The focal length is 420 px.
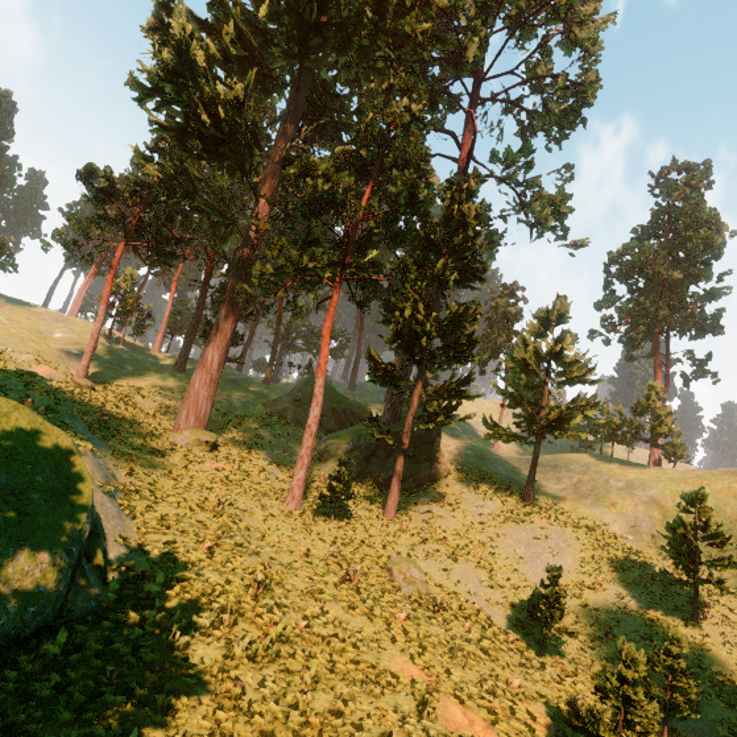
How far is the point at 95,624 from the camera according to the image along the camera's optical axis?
10.1 meters

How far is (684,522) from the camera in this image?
19905 millimetres

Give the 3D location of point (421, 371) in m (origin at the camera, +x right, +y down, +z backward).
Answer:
(3.51, 0.22, -27.70)

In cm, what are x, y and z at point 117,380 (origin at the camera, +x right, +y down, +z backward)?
(-2045, 103, -3497)

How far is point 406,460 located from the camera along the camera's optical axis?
3148 cm

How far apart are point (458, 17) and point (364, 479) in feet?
113

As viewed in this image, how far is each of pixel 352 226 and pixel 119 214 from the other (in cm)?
2098

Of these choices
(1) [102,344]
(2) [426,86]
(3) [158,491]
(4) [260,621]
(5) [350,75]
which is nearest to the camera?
(4) [260,621]

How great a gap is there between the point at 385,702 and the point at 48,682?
7.55 m

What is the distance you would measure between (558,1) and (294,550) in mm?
37441

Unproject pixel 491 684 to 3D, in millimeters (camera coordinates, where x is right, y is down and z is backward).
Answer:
(3888, 10015, -13093)

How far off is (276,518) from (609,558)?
1992 centimetres

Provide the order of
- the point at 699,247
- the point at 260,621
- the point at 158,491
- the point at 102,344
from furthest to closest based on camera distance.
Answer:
1. the point at 699,247
2. the point at 102,344
3. the point at 158,491
4. the point at 260,621

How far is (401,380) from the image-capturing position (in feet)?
90.1

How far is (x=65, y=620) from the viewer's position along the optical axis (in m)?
9.87

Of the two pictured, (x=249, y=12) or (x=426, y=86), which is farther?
(x=426, y=86)

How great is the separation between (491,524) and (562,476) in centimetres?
1779

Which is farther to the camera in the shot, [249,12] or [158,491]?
[249,12]

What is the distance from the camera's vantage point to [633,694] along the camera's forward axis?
10189 mm

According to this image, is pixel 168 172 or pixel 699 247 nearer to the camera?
pixel 168 172

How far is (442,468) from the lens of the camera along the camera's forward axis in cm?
3431

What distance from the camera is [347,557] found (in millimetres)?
18738

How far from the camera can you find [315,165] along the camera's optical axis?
23.5 meters
